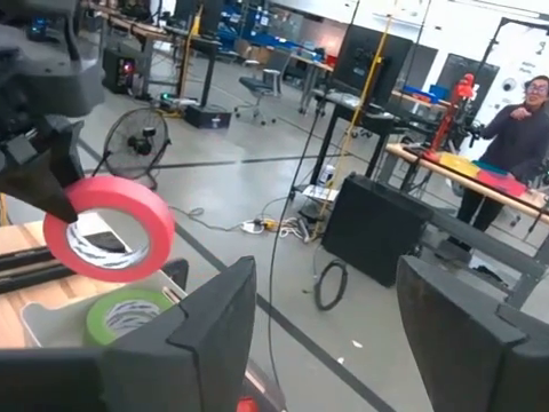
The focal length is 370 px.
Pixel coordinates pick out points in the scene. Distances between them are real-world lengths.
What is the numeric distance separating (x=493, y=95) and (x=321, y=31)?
2650 millimetres

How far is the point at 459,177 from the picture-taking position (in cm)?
233.0

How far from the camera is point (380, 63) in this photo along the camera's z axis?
2.41 meters

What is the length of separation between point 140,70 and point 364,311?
4.21m

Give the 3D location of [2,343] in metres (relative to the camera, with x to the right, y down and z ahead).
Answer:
(-0.361, 0.184, 0.510)

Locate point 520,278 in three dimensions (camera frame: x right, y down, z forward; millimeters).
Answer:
(1588, 468, 2279)

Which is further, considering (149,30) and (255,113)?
(255,113)

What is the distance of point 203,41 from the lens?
14.516 ft

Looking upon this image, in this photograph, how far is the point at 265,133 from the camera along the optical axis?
5.24 meters

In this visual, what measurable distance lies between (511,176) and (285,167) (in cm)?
227.1

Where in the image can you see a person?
(516, 136)

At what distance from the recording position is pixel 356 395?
1.62 m

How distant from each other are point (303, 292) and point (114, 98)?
12.299 feet

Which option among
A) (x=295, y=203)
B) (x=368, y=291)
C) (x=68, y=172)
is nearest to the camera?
(x=68, y=172)

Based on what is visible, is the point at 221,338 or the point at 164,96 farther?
the point at 164,96

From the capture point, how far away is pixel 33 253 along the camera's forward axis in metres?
0.65

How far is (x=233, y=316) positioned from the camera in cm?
7.7

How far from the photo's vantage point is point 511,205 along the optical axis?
2.15 metres
